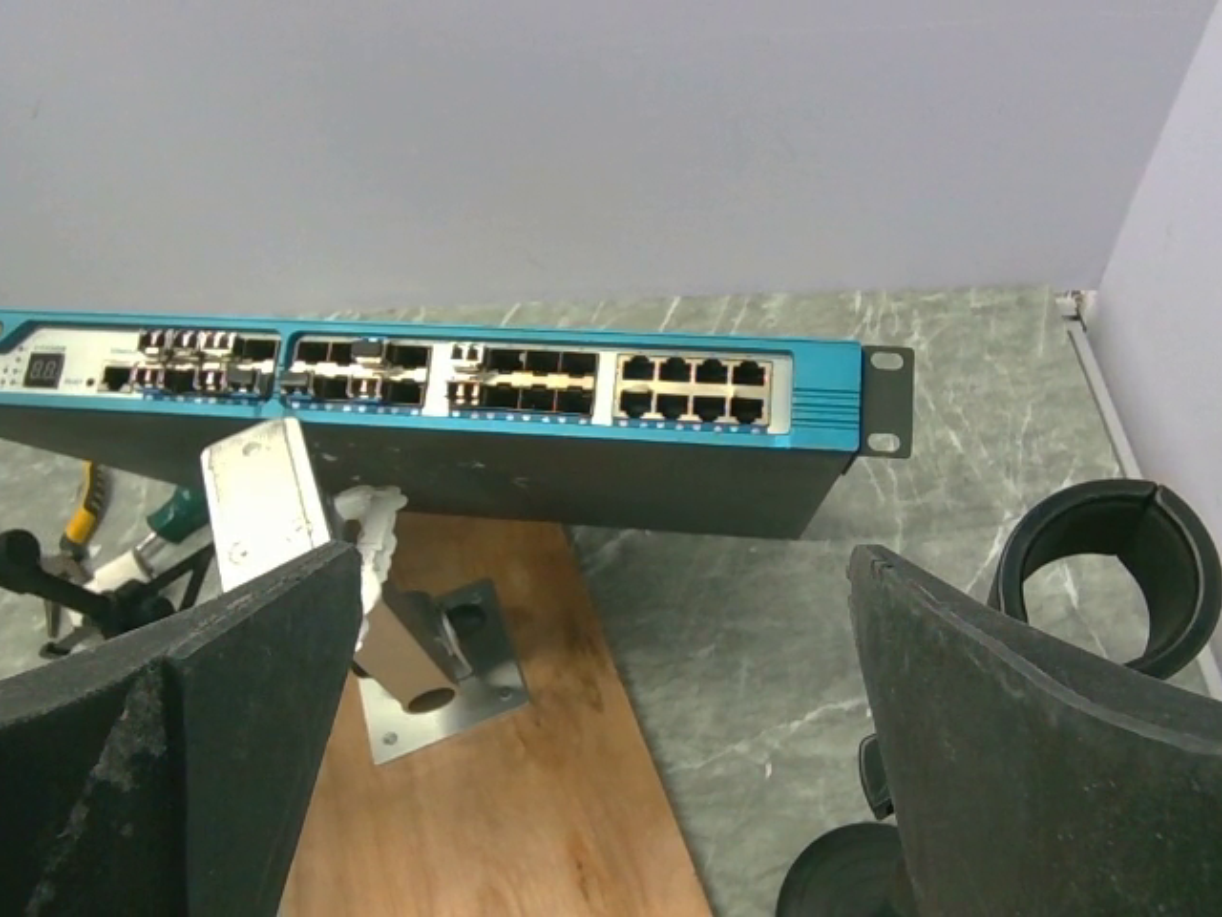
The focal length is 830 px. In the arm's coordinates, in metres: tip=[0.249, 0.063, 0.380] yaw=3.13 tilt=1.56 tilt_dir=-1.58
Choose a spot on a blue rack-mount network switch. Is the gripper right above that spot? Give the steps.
Blue rack-mount network switch: pixel (380, 373)
Going straight down, the gripper lands: below the image
Offset right in the image ≈ -0.108 m
Offset up in the image ≈ 0.155 m
Image right, in the arm's axes = (cos(yaw), sin(yaw)) = (cos(3.13), sin(3.13)) = (-1.000, 0.012)
Image up, in the arm's axes = (-sin(yaw), cos(yaw)) = (-0.012, -1.000)
Move = offset right · image right + offset up · image up = -0.108 · (-1.000, 0.012) + 0.155 · (-0.012, -1.000) = (0.106, -0.156) m
Target = tip + move = (0.249, 0.063) + (0.106, -0.156) = (0.355, -0.093) m
Distance to move = √(0.106² + (-0.156)²) = 0.189 m
Lined up (within 0.02 m)? 0.189 ≥ 0.02, so no
